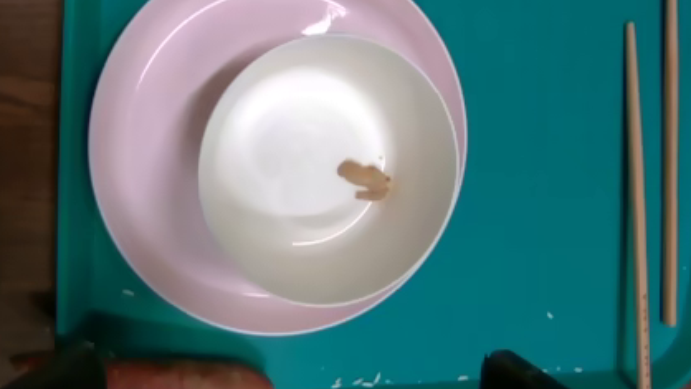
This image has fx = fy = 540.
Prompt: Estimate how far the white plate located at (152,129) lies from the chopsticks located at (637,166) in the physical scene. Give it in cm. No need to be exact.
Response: About 29 cm.

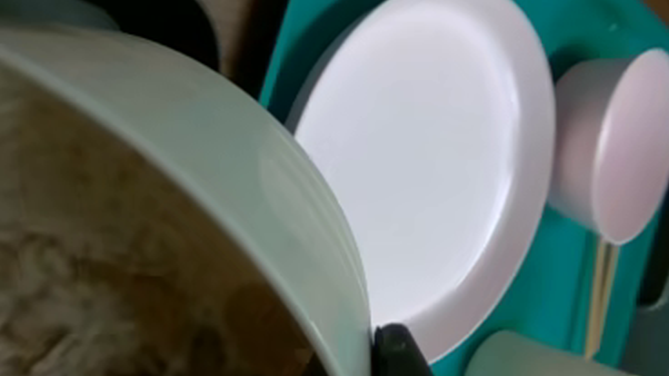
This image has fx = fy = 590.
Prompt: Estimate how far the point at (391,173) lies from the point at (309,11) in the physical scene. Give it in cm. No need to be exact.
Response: About 8 cm.

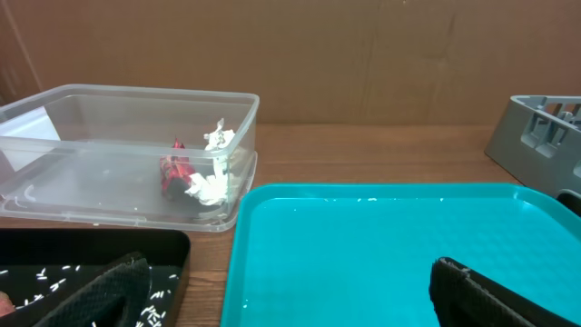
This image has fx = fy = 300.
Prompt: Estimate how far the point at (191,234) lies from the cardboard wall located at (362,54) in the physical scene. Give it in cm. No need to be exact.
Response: About 44 cm.

